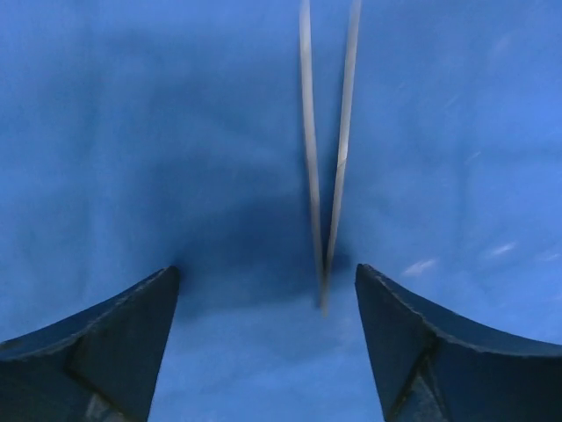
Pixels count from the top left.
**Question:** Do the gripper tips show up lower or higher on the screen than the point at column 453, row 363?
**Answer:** The gripper tips are higher in the photo.

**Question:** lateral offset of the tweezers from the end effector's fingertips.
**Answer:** 24 mm to the right or so.

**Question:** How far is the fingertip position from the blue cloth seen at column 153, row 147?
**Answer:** I estimate 68 mm.

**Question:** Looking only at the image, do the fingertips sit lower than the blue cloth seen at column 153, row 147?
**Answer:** Yes.

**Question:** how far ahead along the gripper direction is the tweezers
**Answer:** The tweezers: 6 mm.

